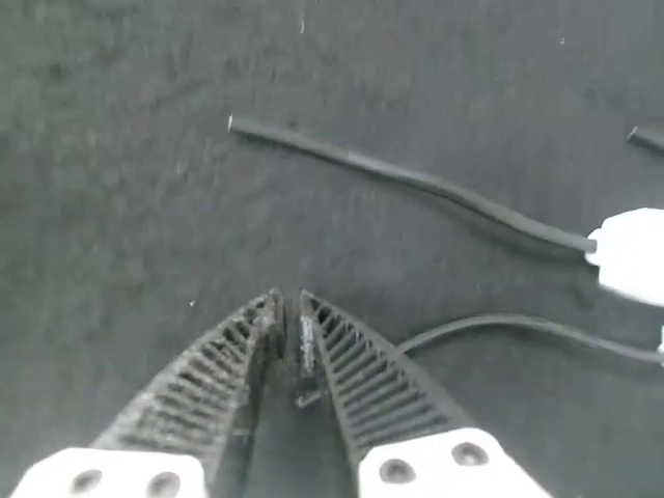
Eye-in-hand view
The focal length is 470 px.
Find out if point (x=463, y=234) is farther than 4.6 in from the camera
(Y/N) Y
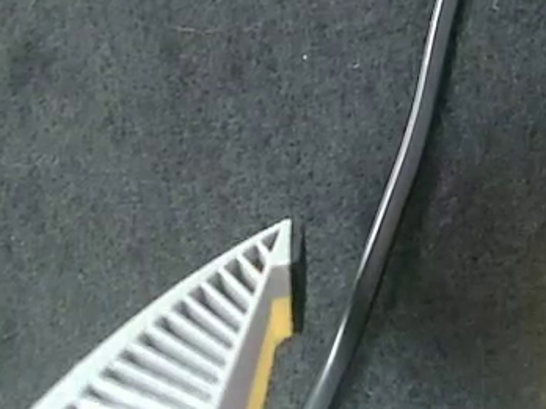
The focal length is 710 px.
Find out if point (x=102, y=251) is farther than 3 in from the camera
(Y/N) Y
